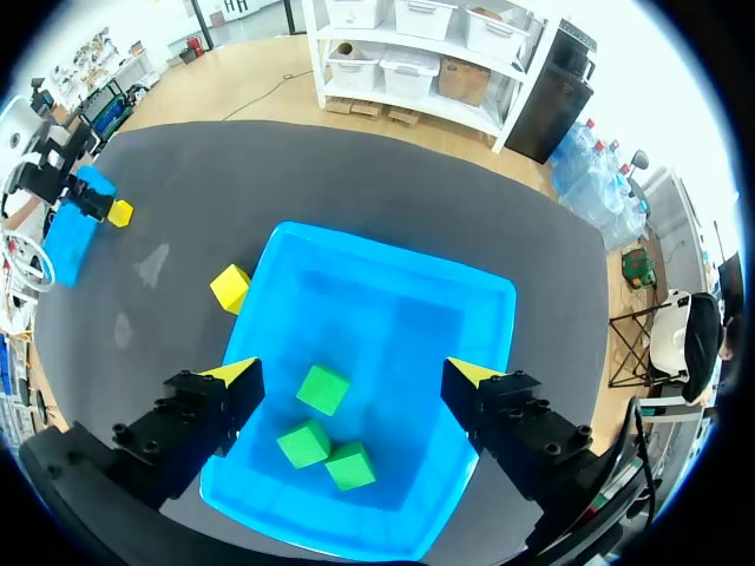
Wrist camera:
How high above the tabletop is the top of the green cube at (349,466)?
4.0 cm
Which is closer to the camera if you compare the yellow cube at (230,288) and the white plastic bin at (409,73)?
the yellow cube
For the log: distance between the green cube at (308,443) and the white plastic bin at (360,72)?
147.6 cm
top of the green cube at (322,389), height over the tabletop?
3.9 cm
